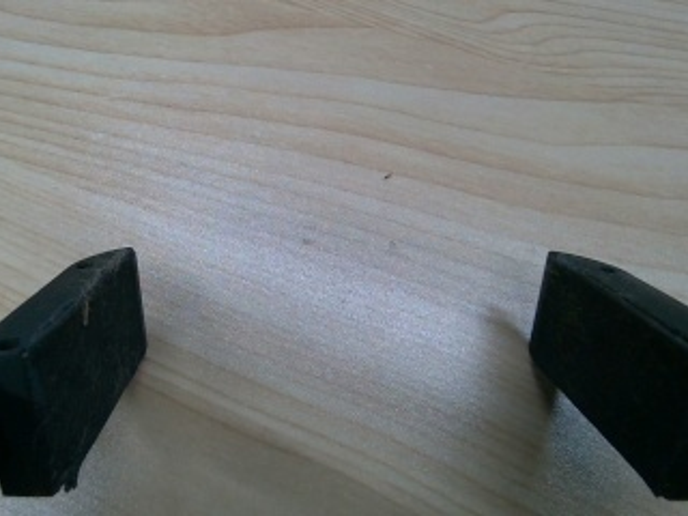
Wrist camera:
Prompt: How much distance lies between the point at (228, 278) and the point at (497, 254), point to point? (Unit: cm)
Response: It comes to 6.3 cm.

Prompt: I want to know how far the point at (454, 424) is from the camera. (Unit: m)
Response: It's roughly 0.095 m from the lens.

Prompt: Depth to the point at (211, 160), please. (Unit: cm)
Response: It's 11.9 cm away.

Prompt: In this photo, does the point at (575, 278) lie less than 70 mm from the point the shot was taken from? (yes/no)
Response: No.

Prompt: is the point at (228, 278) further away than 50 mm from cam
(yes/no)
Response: Yes.

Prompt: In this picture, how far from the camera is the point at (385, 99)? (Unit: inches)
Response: 5.3 in from the camera.

